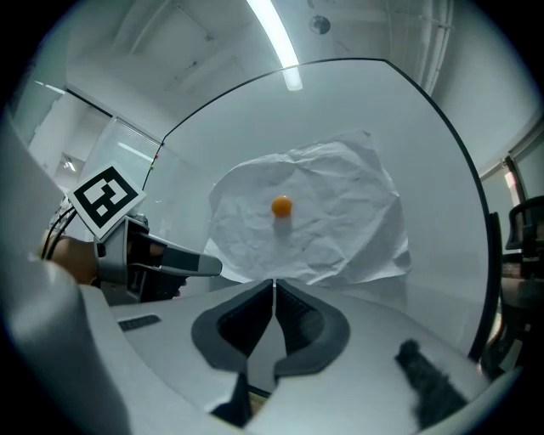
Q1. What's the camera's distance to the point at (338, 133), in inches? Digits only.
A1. 7.0

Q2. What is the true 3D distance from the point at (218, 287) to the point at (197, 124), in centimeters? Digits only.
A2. 58.1

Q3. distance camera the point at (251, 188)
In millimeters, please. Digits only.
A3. 210

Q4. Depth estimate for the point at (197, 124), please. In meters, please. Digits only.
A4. 0.407

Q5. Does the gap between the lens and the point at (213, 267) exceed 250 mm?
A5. no

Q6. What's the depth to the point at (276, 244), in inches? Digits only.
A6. 6.8

